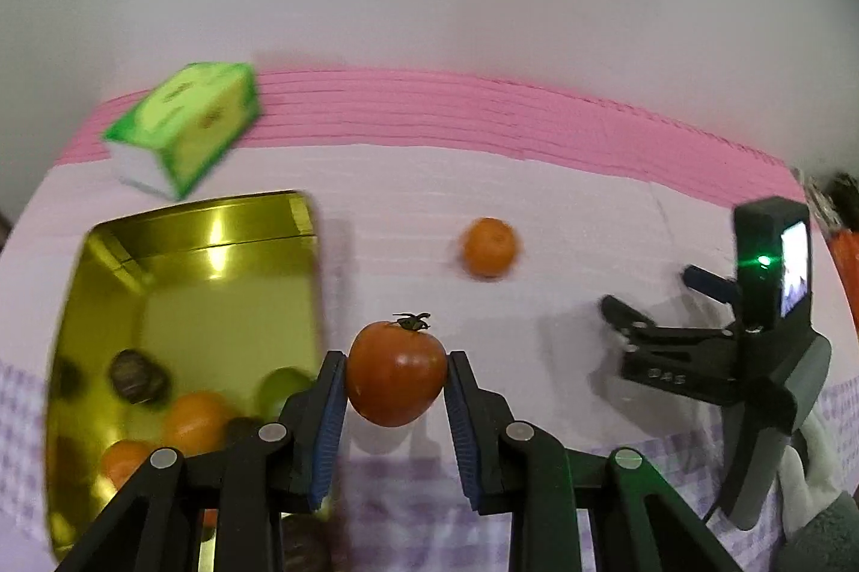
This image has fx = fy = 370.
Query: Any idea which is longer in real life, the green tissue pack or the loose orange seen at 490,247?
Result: the green tissue pack
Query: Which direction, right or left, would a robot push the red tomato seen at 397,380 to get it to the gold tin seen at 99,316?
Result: left
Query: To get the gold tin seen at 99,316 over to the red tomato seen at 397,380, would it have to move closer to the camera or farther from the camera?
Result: closer
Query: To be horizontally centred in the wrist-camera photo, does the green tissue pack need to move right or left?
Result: right
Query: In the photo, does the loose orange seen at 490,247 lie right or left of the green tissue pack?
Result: right
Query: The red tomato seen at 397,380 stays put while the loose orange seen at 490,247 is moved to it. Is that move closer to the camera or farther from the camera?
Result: closer
